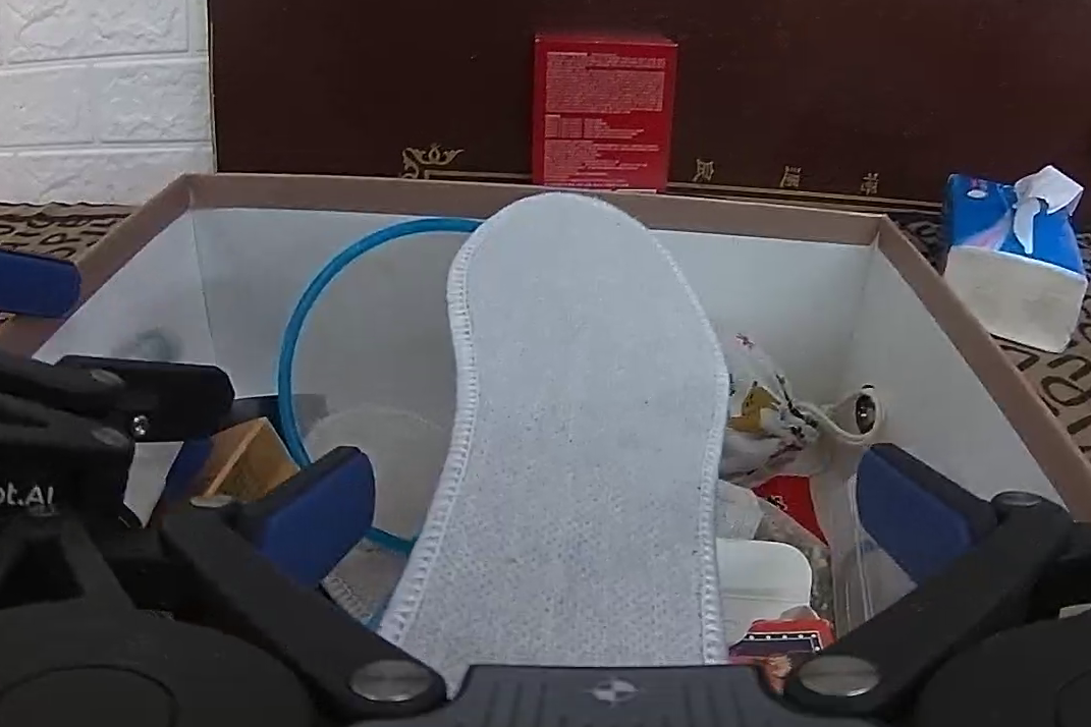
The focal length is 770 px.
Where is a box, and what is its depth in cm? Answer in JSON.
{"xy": [605, 91], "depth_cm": 51.6}
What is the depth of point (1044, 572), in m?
0.070
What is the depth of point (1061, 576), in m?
0.071
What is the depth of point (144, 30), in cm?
49.1
